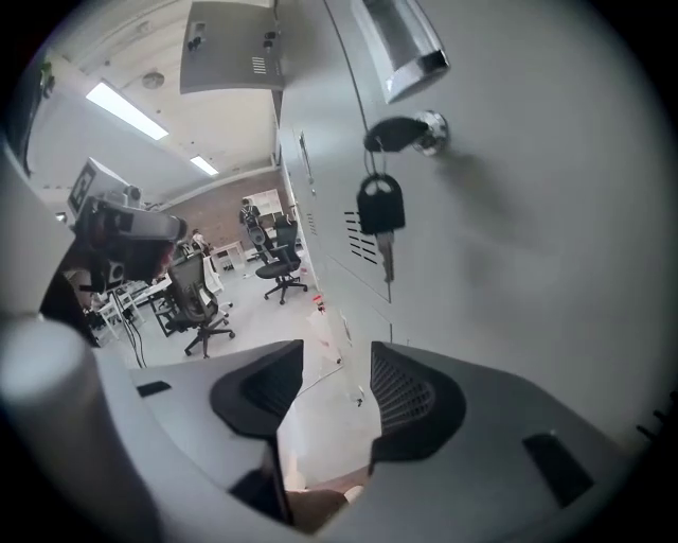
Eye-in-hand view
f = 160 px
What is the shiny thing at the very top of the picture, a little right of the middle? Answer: A metal handle
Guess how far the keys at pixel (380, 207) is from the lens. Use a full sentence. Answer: The distance between the lens and the keys at pixel (380, 207) is 6.3 cm.
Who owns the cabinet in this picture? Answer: The photo can't tell me that.
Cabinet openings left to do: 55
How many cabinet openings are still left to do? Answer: 55 openings
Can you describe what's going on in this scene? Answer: A gripper with two black-tipped jaws is held close to a grey metal cabinet that has a key hanging from its lock. Behind it is an office or lab space with wheeled chairs, desks and bright ceiling lights. A fisheye view darkens the corners of the picture.
